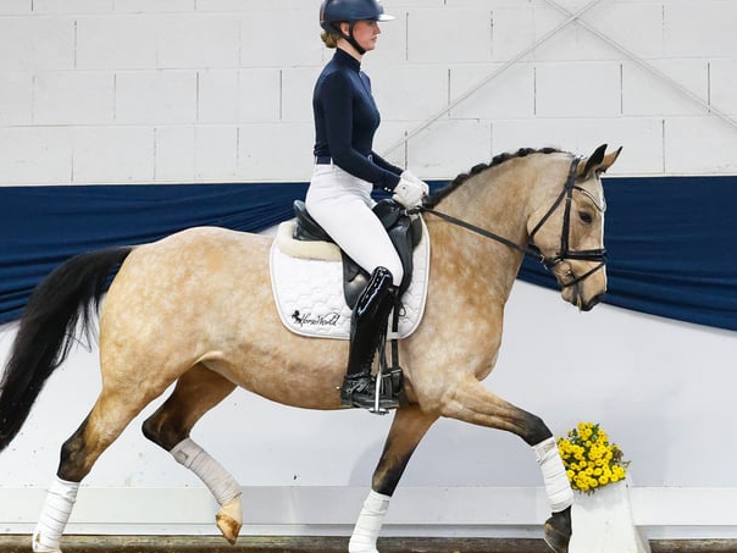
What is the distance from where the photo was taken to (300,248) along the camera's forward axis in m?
9.80

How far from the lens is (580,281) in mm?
9622

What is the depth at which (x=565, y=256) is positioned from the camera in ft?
31.7

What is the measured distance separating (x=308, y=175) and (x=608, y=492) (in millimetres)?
3096

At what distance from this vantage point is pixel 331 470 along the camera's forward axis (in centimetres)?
1258

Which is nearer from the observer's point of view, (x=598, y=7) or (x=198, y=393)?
(x=198, y=393)

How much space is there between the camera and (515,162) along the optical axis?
1002 centimetres

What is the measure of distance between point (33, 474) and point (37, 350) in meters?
2.47

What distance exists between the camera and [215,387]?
1090 cm

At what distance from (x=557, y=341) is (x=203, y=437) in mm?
2023

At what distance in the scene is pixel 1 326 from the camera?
12.9 m

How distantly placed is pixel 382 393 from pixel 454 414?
0.33 m

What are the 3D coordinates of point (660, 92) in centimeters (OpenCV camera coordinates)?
(165, -104, 1300)

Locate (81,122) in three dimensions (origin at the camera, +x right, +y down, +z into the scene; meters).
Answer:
(-1.69, -0.90, 13.46)

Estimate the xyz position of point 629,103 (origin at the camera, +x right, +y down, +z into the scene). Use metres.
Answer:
(1.48, -0.98, 13.01)

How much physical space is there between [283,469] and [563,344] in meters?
1.68

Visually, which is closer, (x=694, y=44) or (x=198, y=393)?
(x=198, y=393)

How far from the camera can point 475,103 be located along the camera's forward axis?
1315cm

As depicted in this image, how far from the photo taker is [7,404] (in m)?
10.3

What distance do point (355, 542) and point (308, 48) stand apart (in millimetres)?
4078
